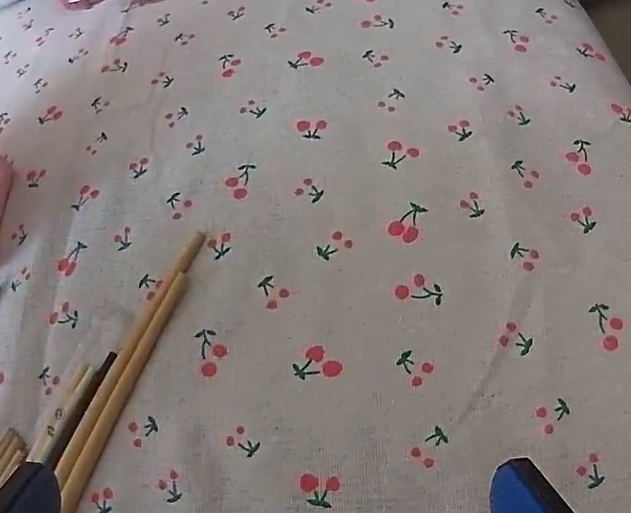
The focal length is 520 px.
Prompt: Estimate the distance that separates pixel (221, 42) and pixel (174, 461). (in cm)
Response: 21.5 cm

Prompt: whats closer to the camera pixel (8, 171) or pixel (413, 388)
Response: Pixel (413, 388)

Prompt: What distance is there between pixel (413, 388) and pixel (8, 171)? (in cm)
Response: 23.4 cm

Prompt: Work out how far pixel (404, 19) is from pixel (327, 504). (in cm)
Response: 23.5 cm

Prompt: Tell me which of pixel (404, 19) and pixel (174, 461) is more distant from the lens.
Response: Pixel (404, 19)

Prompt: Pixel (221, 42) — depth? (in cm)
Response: 26.8 cm

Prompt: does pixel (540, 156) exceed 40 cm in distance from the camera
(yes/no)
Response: No

